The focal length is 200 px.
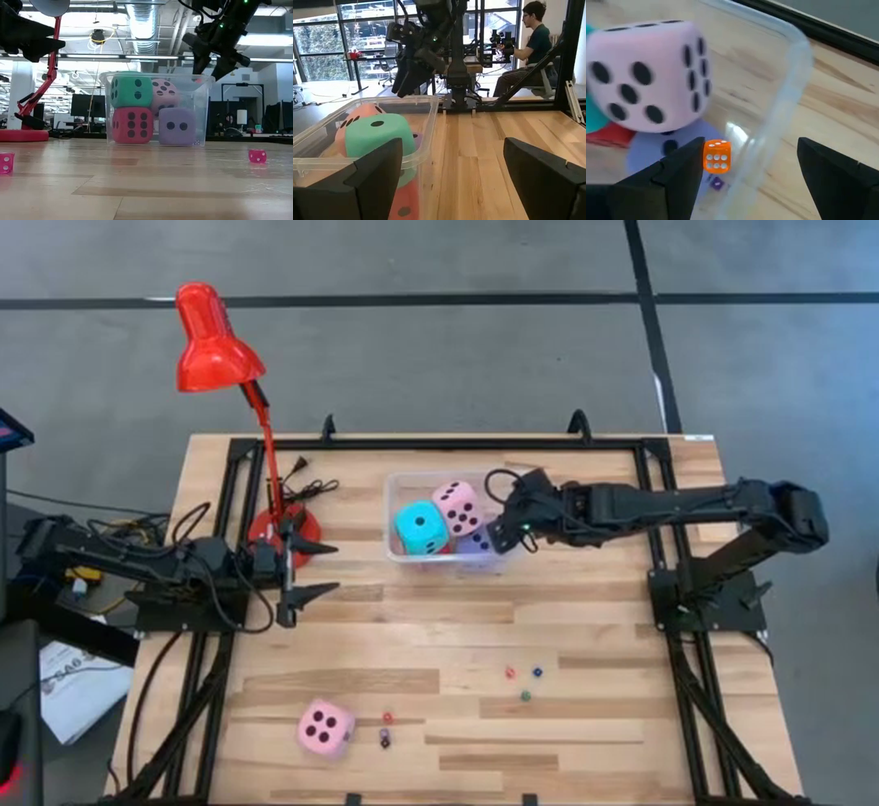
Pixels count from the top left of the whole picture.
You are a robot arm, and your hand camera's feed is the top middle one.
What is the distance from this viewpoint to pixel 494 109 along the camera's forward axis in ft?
2.406

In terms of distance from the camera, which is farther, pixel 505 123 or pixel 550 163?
pixel 505 123

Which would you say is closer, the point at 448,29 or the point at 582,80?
the point at 448,29

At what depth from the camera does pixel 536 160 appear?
0.255ft

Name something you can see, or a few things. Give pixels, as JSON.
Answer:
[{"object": "person", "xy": [533, 45]}]

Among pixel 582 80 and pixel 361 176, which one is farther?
pixel 582 80

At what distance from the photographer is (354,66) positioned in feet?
13.940

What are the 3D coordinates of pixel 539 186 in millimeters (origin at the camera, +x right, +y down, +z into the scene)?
(39, 30, 76)

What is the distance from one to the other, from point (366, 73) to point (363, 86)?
1.015 ft

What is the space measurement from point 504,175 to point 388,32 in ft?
1.183

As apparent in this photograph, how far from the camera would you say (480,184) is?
14.73 inches

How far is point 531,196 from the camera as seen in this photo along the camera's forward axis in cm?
8.1

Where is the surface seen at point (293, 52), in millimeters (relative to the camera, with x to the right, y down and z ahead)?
(-3278, -1293, 4360)

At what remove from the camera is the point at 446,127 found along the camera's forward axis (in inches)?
24.82

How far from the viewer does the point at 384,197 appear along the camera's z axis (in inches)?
3.10

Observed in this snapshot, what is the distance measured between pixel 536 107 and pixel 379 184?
0.750 m

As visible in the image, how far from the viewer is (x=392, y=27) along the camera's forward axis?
0.365 meters

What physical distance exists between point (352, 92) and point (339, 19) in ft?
5.122
